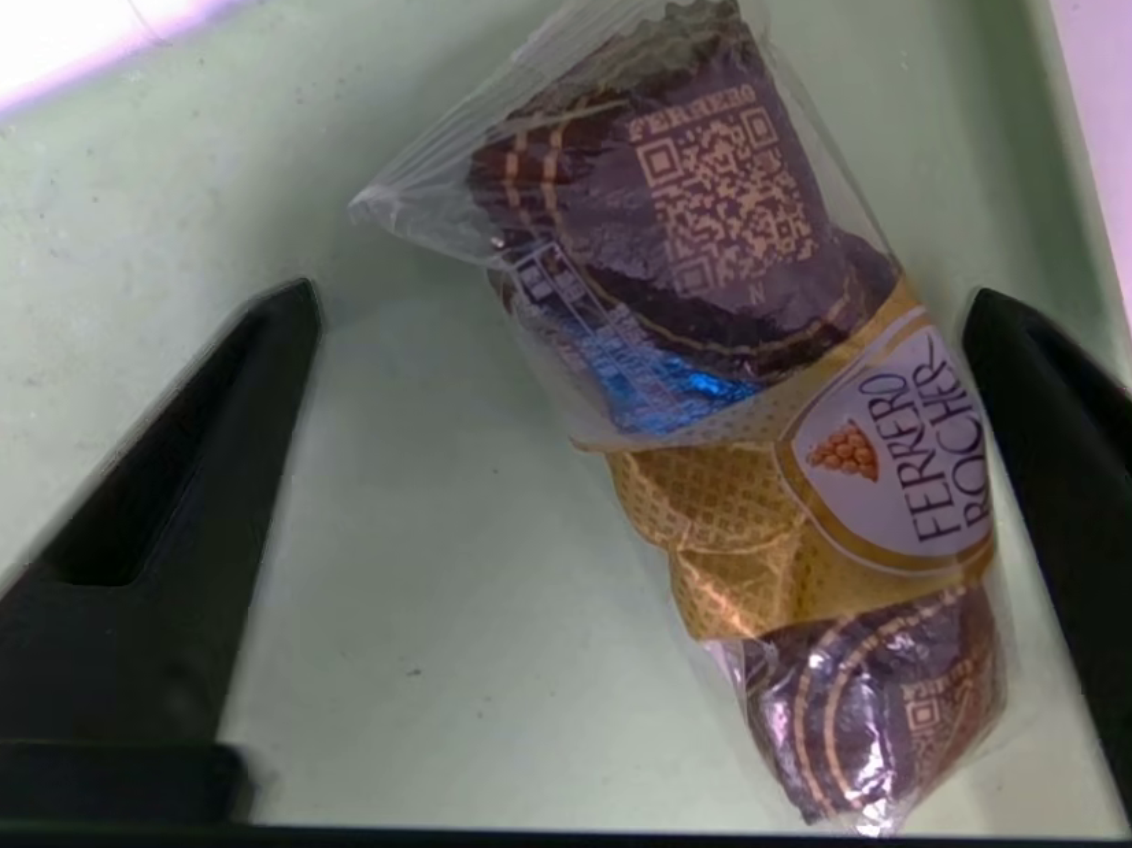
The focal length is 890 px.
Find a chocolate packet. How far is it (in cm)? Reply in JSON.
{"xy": [631, 174], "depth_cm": 9.7}
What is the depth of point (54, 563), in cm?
7.6
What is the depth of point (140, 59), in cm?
11.4
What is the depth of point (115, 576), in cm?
8.0
